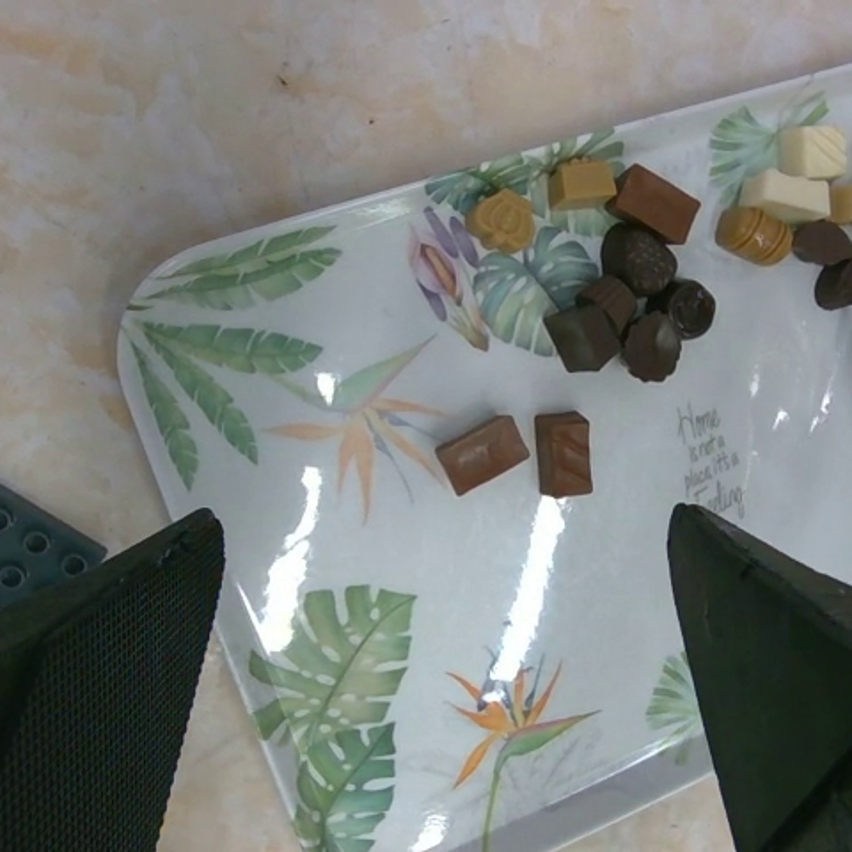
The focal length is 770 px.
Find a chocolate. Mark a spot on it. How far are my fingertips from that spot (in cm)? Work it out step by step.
Where the fingertips would meet: at (445, 526), depth ~ 14.9 cm
Chocolate: at (481, 453), depth ~ 31.8 cm
Ahead = object depth - fingertip depth = 31.8 - 14.9 = 16.9 cm
Right of the fingertips ~ 1.5 cm
Down from the fingertips ~ -0.8 cm
Total distance = sqrt(ahead**2 + right**2 + down**2) = sqrt(16.9**2 + 1.5**2 + (-0.8)**2) = 17.0 cm
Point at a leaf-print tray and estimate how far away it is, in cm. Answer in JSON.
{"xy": [451, 629], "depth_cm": 34.4}
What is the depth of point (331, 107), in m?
0.307
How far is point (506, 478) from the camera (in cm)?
34.0
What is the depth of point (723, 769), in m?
0.120
